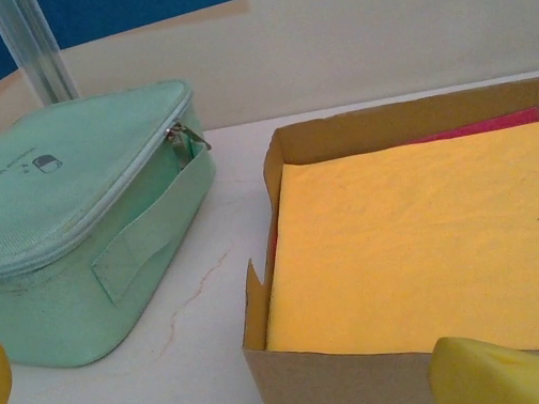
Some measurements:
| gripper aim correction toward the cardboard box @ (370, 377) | 6.1cm to the right, then 6.0cm down. |
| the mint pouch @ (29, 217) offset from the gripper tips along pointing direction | 16.4cm. |
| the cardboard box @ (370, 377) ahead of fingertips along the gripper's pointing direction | 4.9cm. |
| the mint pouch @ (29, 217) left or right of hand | Left. |
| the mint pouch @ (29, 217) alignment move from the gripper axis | 11.6cm to the left, then 4.9cm down. |
